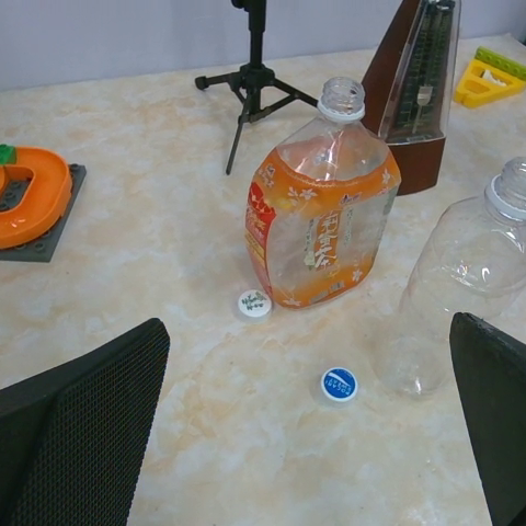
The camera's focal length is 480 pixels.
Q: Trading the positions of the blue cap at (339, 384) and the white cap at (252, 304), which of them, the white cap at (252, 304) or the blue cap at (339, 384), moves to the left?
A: the blue cap
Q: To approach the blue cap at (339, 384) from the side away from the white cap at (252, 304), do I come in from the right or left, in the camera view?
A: right
